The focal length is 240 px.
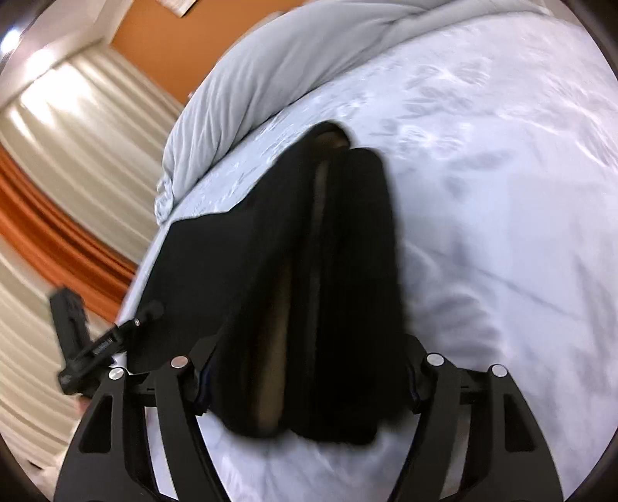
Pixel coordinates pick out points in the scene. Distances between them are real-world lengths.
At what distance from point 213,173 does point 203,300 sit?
1.929ft

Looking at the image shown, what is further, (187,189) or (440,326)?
(187,189)

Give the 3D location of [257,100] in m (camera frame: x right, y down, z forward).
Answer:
(-0.138, -0.421, 0.557)

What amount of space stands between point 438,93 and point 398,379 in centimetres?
26.3

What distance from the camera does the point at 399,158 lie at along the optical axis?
0.163m

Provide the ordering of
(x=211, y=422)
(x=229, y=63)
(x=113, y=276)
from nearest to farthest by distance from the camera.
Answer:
(x=211, y=422)
(x=229, y=63)
(x=113, y=276)

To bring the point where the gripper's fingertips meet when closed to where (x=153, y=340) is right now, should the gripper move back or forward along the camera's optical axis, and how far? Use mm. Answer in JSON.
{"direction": "forward", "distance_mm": 61}

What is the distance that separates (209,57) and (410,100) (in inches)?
77.09

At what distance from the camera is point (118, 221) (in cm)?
119.0

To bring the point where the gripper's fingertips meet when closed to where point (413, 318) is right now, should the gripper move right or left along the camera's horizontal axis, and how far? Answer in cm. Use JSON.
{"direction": "right", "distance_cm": 4.7}

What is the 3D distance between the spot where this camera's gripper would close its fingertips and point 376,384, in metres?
0.062

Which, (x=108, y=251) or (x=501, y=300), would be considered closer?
(x=501, y=300)

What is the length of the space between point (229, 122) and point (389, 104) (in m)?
0.541

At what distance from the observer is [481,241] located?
0.092 m

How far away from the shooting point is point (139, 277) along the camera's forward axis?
0.664 meters

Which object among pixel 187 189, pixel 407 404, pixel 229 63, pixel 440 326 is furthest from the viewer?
pixel 187 189

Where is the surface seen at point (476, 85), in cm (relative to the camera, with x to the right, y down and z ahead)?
(17.3, -16.8, 15.0)

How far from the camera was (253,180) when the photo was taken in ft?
1.163

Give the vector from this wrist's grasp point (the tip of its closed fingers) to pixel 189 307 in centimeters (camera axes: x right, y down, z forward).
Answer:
(-11.1, 1.6, 7.0)

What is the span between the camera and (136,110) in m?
1.337

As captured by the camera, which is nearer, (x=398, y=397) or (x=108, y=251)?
(x=398, y=397)

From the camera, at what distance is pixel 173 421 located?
45 mm

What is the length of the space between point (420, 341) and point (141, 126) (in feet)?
7.095

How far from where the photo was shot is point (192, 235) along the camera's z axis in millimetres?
263

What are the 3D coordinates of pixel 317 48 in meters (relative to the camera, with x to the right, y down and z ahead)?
(0.025, -0.508, 0.434)

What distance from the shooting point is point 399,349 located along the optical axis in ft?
0.252

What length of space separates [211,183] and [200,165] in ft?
0.585
